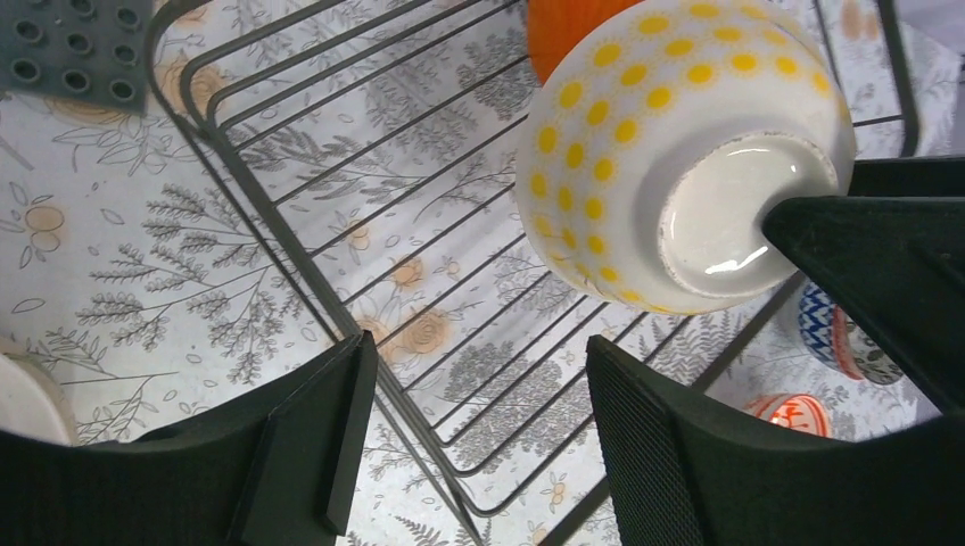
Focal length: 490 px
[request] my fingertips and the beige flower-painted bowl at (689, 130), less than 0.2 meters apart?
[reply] yes
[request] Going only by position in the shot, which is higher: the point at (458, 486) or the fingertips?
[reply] the fingertips
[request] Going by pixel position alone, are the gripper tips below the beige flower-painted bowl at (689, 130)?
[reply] yes
